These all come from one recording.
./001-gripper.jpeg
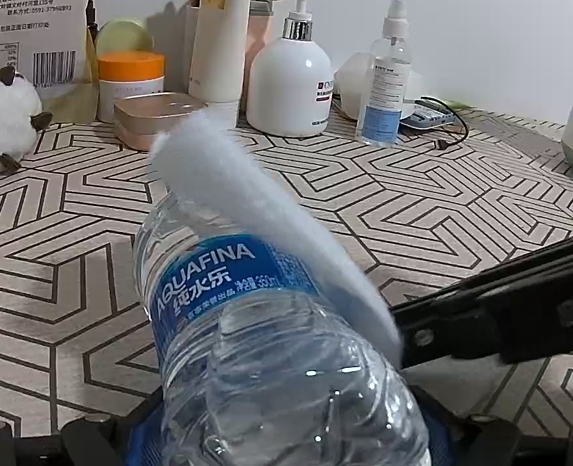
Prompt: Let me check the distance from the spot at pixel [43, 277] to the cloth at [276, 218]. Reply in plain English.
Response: That's roughly 13.9cm.

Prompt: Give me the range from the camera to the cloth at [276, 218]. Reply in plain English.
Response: Close to 13.4cm.

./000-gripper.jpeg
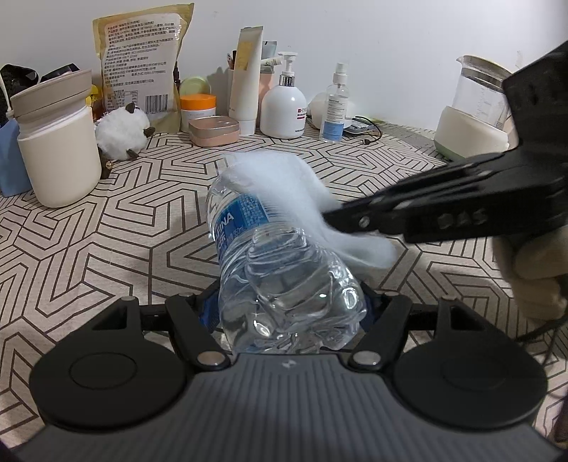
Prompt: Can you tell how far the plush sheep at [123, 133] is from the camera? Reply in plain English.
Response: Roughly 27.5cm.

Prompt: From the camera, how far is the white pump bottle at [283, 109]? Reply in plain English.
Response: About 38.3cm.

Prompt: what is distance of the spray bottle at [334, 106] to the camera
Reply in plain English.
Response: Estimated at 38.7cm.

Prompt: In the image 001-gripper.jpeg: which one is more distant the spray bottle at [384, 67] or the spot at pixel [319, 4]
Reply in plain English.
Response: I'd go with the spot at pixel [319, 4].

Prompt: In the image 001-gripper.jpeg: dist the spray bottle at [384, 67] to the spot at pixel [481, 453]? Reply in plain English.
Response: I'd say 37.0cm.

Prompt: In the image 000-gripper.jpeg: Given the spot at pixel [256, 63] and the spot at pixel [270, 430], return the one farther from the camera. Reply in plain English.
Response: Farther: the spot at pixel [256, 63]

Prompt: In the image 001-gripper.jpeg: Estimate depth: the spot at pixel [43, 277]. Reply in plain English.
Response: About 21.1cm from the camera.

